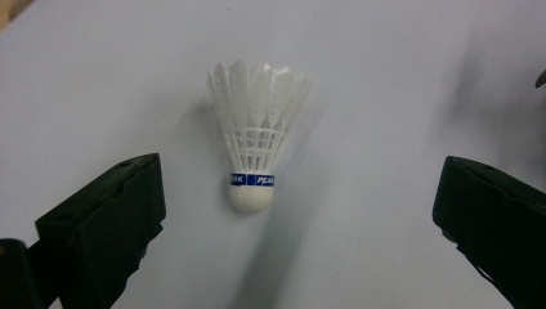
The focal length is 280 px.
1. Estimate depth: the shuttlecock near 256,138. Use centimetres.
Roughly 15.0 cm from the viewpoint.
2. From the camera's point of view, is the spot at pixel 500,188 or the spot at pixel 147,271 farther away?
Looks like the spot at pixel 147,271.
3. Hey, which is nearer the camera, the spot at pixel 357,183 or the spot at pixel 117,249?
The spot at pixel 117,249, I think.
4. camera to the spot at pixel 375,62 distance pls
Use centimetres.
About 22.3 cm.
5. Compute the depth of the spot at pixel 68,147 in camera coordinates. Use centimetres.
Close to 17.3 cm.
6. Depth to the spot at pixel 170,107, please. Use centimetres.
19.0 cm.
